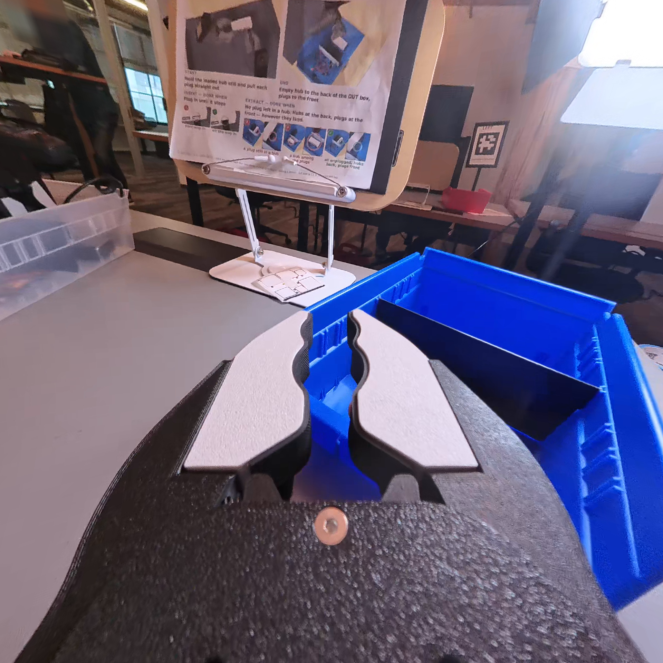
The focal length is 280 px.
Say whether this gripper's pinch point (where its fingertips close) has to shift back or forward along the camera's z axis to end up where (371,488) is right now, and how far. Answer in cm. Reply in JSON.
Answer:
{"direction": "forward", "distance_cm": 6.4}

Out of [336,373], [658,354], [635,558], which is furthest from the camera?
[658,354]

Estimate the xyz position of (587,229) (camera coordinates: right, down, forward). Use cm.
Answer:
(117.1, -46.4, 127.0)

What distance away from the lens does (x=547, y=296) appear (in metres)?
0.319

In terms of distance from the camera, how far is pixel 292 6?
0.325 metres

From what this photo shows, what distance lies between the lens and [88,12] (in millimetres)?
4057

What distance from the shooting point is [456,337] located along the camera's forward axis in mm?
260

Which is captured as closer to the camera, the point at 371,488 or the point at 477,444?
the point at 477,444

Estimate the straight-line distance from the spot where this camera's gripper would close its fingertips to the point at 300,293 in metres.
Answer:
0.306

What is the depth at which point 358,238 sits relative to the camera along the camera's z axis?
10.541 ft

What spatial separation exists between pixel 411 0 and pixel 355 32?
6.3 cm

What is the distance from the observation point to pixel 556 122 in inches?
72.24

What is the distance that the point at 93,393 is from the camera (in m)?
0.250

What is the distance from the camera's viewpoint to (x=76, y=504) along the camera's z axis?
0.179m

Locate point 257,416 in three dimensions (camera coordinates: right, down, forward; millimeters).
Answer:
(-20, 23, 75)

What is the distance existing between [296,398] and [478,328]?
0.365m

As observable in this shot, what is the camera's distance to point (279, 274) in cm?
47.3

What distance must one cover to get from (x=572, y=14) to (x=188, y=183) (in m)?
2.573

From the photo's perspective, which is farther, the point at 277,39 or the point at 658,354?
the point at 658,354

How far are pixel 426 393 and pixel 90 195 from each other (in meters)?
0.647

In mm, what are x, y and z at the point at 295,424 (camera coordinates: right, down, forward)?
(-9, 24, 73)

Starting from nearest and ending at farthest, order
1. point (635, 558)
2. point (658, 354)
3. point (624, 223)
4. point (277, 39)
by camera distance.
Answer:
point (635, 558) < point (277, 39) < point (658, 354) < point (624, 223)

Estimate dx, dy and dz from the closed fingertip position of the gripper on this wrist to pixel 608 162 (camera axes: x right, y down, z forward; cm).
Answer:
(42.2, -24.9, 27.9)

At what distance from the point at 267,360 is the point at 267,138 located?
383mm

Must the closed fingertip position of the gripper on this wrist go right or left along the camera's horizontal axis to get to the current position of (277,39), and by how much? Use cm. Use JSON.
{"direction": "left", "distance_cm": 6.4}

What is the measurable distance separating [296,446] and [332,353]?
0.185 m
